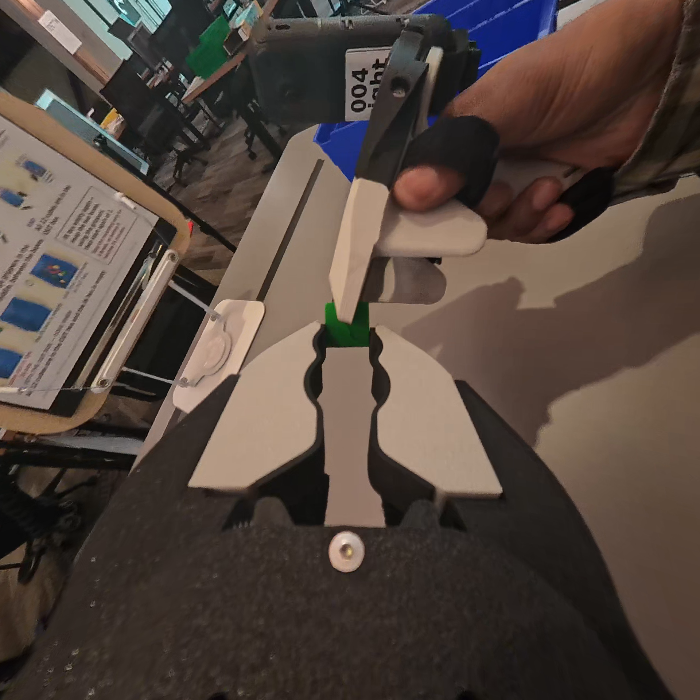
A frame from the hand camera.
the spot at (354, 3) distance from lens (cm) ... 277.2
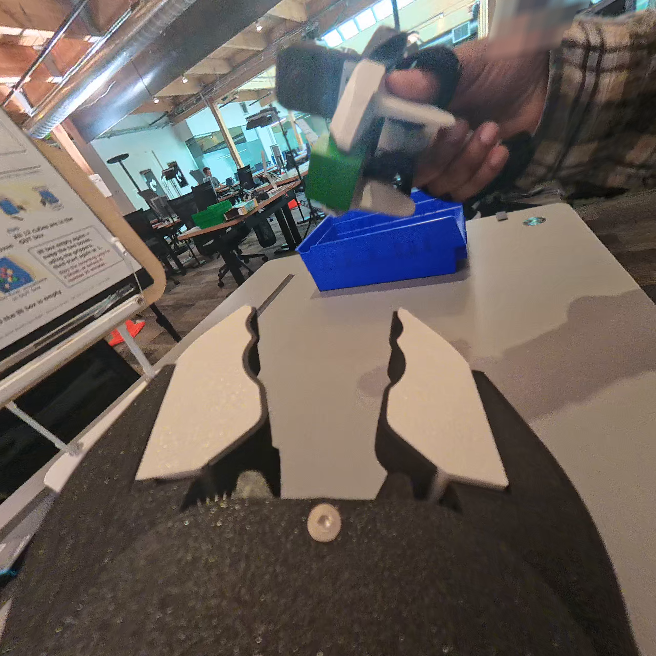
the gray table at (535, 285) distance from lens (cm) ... 38.6
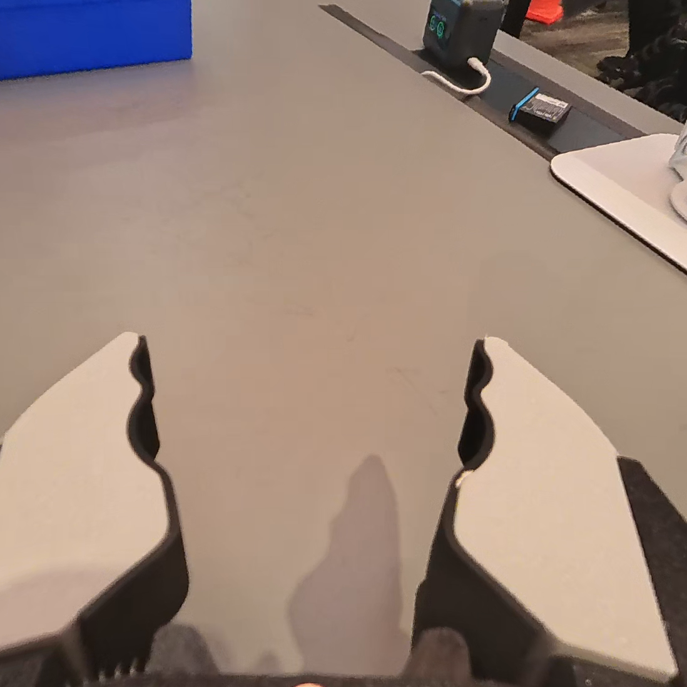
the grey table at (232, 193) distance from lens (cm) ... 34.8
